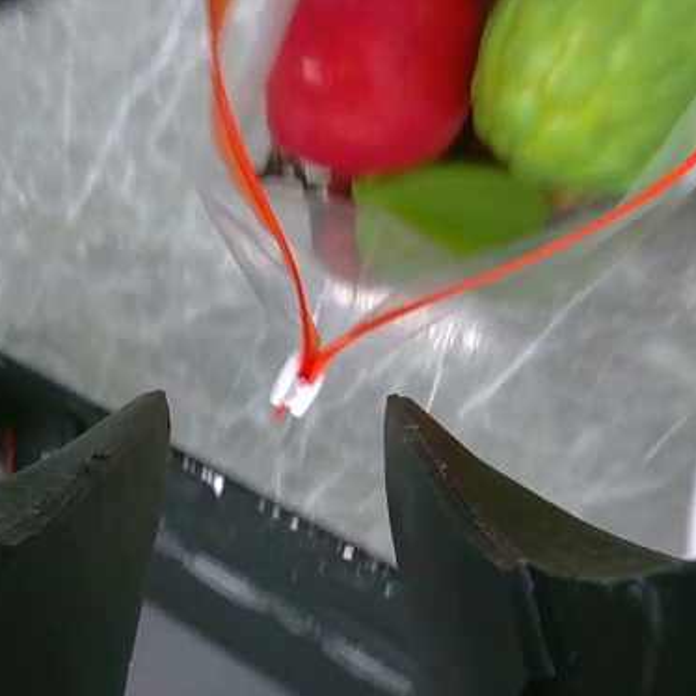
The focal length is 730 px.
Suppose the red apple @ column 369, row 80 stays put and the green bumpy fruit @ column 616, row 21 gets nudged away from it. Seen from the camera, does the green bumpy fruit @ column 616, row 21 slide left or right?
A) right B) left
A
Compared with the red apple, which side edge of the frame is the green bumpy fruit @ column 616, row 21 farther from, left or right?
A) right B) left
B
